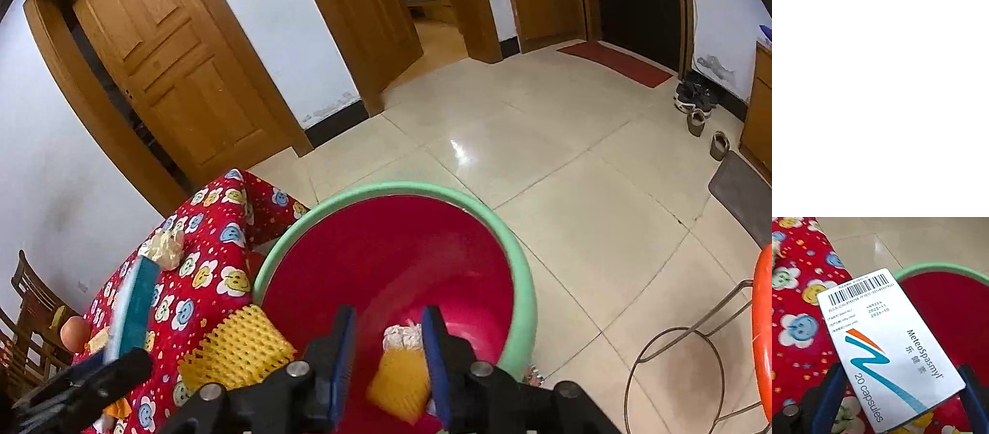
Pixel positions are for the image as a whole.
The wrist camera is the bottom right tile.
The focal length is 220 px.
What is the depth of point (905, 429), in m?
0.15
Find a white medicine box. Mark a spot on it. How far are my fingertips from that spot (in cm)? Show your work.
Where the fingertips would meet: pixel (903, 367), depth ≈ 13.1 cm
White medicine box: pixel (887, 346), depth ≈ 11.0 cm
Forward = object depth - fingertip depth = 11.0 - 13.1 = -2.1 cm
Right of the fingertips ≈ -0.8 cm
Down from the fingertips ≈ -1.7 cm
Straight-line distance = √(forward² + right² + down²) = √((-2.1)² + (-0.8)² + (-1.7)²) = 2.8 cm
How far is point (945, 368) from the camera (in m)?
0.11
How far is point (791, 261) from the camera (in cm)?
23.5
